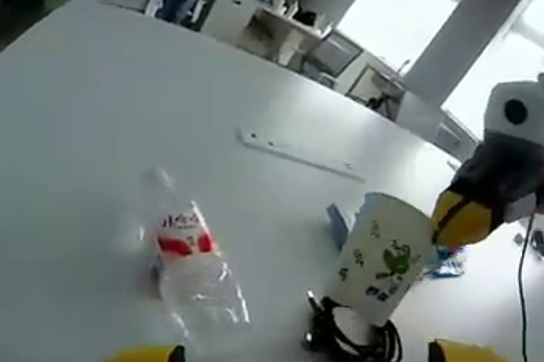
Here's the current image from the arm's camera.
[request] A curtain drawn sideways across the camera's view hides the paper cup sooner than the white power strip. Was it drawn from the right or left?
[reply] right
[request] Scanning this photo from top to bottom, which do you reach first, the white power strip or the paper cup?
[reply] the white power strip
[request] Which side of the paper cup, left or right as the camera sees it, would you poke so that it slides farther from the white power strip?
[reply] left
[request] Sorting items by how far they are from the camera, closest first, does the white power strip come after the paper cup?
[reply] yes
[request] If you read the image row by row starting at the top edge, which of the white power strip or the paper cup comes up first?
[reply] the white power strip
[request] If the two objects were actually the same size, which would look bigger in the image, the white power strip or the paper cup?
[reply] the paper cup
